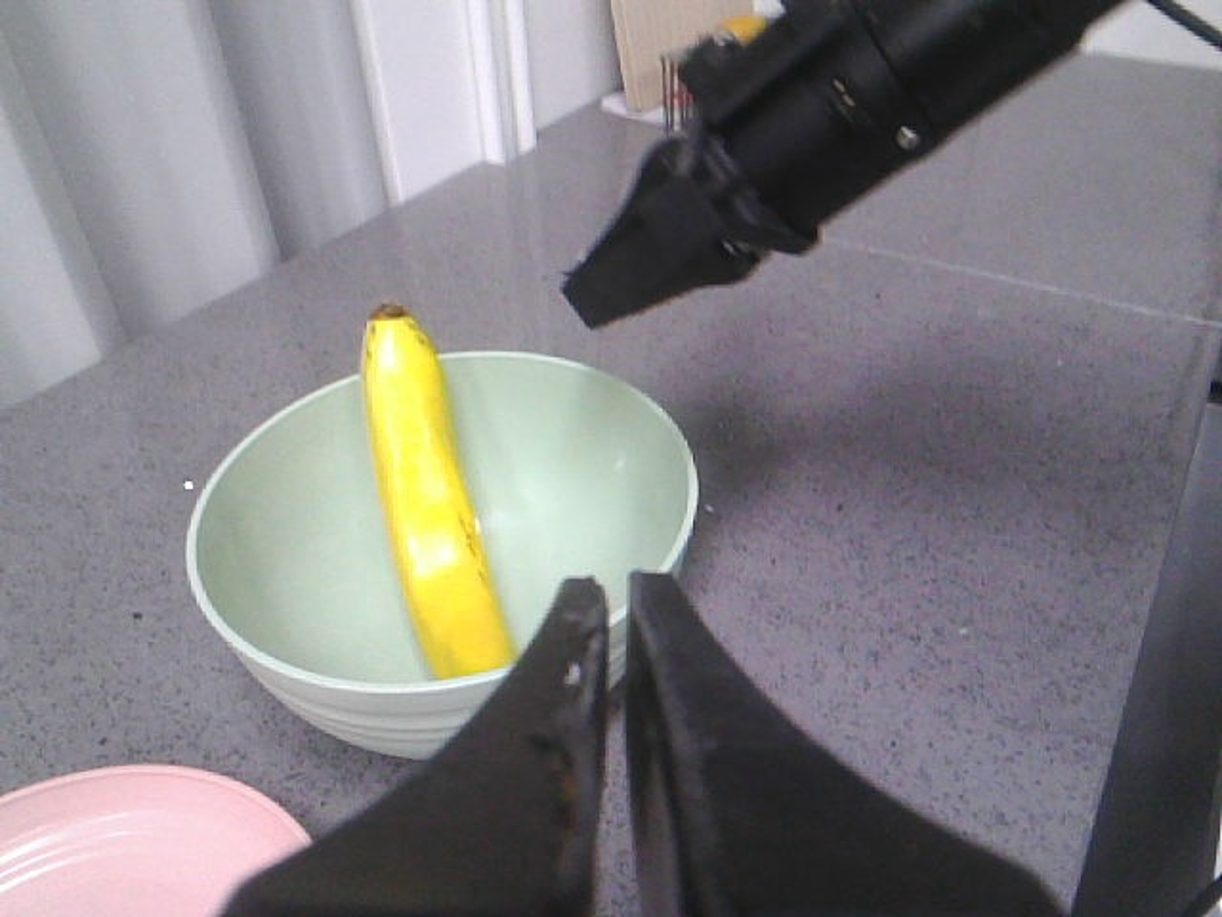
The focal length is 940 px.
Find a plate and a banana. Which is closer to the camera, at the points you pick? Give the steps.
Plate: at (138, 839), depth: about 34.1 cm
Banana: at (426, 501), depth: about 41.1 cm
Compare the depths: 34.1 < 41.1
Answer: plate
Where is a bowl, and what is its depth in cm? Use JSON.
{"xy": [579, 469], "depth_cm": 44.9}
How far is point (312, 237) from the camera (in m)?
0.763
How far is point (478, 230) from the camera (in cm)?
75.4
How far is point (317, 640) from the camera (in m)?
0.381
